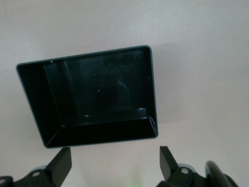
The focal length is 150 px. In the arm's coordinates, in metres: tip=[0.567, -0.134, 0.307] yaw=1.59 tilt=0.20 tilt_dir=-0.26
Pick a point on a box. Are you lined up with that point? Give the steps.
Box: at (153, 113)
Where the gripper would land: (126, 82)
Offset right in the image ~ 0.077 m
Offset up in the image ~ -0.071 m
Image right, in the arm's axes = (cos(yaw), sin(yaw)) = (cos(1.59), sin(1.59)) = (-0.019, 1.000)
Image up, in the arm's axes = (-sin(yaw), cos(yaw)) = (-1.000, -0.019)
Move = offset right * image right + offset up * image up = 0.077 * (-0.019, 1.000) + (-0.071) * (-1.000, -0.019) = (0.070, 0.078) m
Target = tip + move = (0.567, -0.134) + (0.070, 0.078) = (0.637, -0.056) m
Distance to move = sqrt(0.070**2 + 0.078**2) = 0.105 m
Lined up (within 0.02 m)? 0.105 >= 0.02, so no
